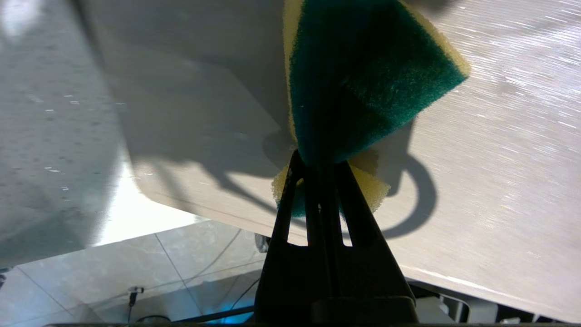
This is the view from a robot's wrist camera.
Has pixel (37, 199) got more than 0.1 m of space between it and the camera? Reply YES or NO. YES
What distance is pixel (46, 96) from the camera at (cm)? 18 cm
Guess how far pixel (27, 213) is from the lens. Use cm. 23 cm
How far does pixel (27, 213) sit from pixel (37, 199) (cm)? 2 cm
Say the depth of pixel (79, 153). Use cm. 20 cm
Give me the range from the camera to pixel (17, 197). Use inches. 9 in
